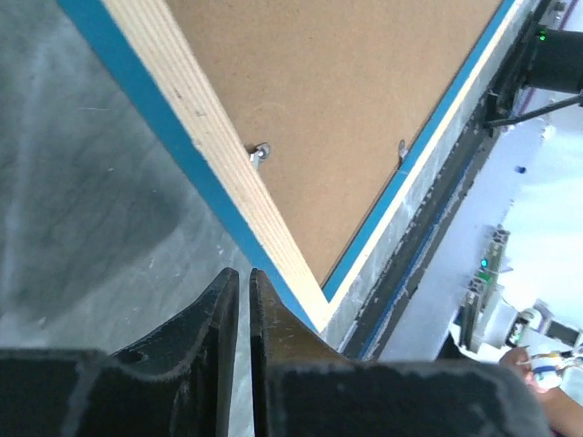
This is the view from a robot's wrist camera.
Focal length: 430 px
1. Quick one: depth of the point at <236, 248>?
19.5 centimetres
2. depth check: the point at <486, 103> beyond the point at <210, 148>?
yes
3. Using depth, how far is the point at <403, 121> from the point at <486, 103>?
24.4 centimetres
4. Which one is closer to the lens, the point at <314, 325> or the point at <222, 223>, in this image?
the point at <222, 223>
5. Need the farther of the point at <273, 264> and the point at <403, 121> from the camera.
the point at <403, 121>
